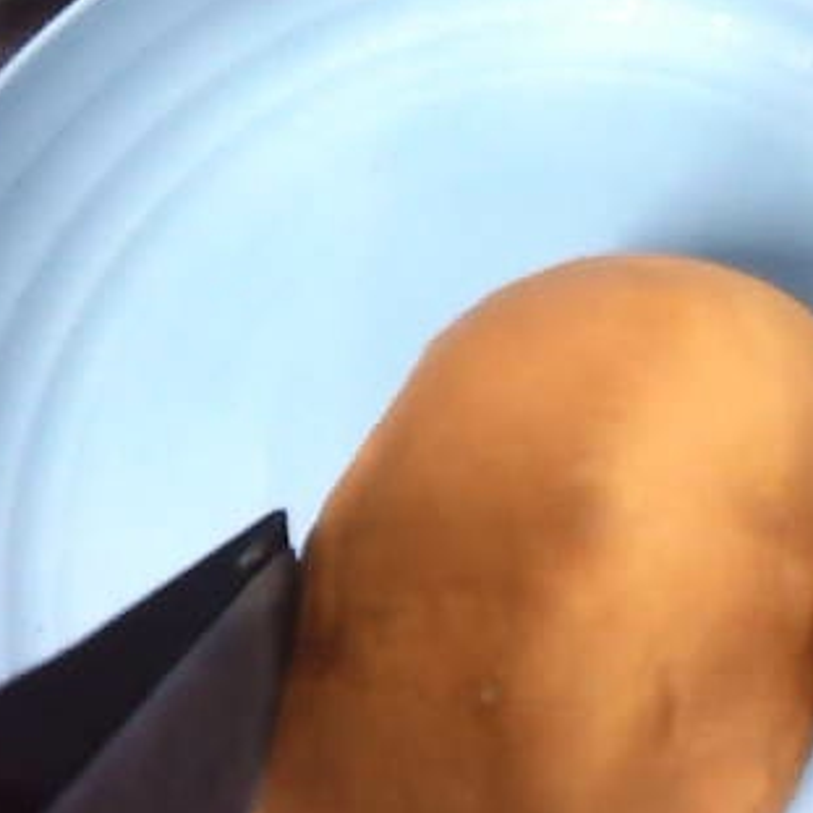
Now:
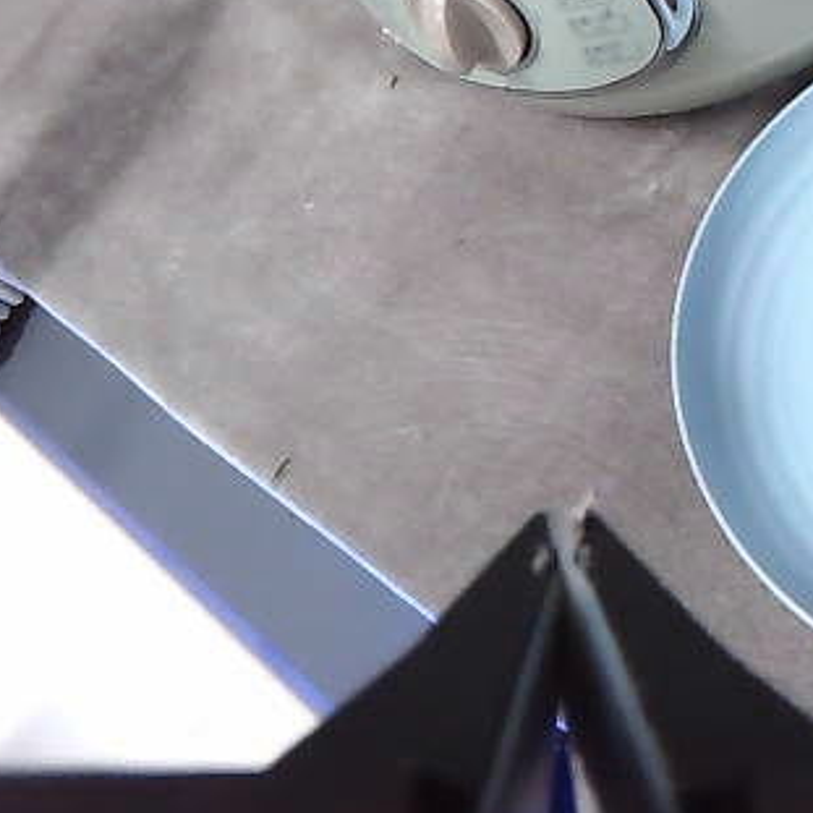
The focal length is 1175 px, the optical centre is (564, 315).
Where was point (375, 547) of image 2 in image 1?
out of view
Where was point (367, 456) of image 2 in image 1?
out of view
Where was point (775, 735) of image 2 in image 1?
on the gripper
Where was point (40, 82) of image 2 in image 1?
out of view
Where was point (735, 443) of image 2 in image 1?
out of view
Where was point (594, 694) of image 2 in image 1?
on the gripper
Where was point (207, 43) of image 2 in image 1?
out of view
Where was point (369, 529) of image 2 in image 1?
out of view
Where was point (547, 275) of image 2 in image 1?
out of view
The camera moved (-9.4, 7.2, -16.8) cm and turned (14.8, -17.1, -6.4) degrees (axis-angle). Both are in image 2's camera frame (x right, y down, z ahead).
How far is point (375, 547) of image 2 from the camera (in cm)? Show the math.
Same point in image 1: out of view, so can't triangulate
Depth ≈ 38.2 cm
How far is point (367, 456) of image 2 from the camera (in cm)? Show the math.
Same point in image 1: out of view, so can't triangulate
Depth ≈ 39.7 cm
